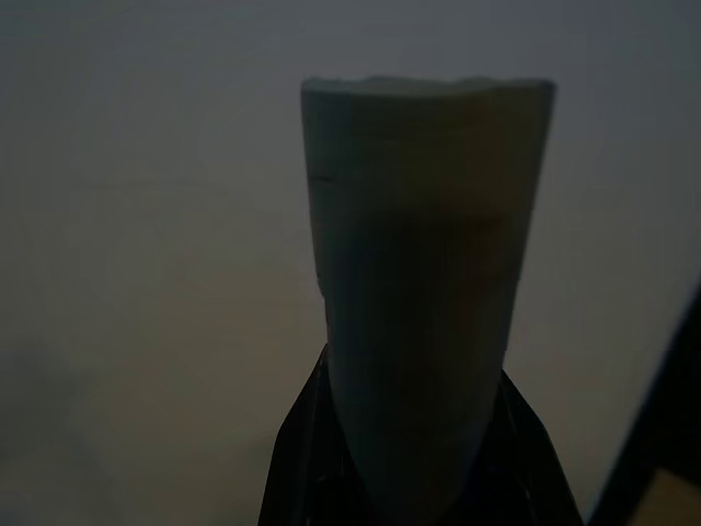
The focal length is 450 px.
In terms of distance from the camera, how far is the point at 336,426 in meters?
0.068

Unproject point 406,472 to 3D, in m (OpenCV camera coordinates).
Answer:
(0.008, 0.032, 0.066)

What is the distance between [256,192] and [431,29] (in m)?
0.162

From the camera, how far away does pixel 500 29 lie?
0.813 feet

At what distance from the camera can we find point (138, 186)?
0.339m

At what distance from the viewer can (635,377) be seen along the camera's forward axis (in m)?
0.361

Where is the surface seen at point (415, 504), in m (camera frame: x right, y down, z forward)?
(0.009, 0.037, 0.066)

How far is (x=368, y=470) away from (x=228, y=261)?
0.314 m

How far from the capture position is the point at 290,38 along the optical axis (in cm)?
26.8

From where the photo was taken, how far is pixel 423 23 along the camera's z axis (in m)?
0.251

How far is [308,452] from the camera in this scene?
2.54 inches

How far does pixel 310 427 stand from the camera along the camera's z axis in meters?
0.067

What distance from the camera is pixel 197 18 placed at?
0.896 ft

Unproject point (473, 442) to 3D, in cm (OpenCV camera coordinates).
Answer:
(1.9, 2.8, 6.9)
